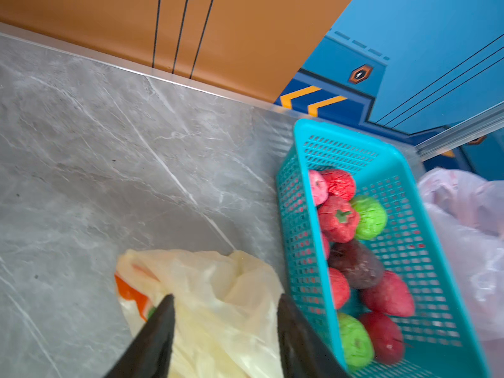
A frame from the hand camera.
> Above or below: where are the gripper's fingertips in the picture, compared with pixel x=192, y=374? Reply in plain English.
The gripper's fingertips appear above pixel x=192, y=374 in the picture.
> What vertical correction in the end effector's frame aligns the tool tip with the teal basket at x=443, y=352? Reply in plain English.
Shift 10.1 inches down.
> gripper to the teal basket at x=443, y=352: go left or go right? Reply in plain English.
The answer is right.
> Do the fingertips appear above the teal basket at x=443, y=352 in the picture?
Yes.
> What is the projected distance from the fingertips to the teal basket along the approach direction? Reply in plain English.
Roughly 4.4 inches.
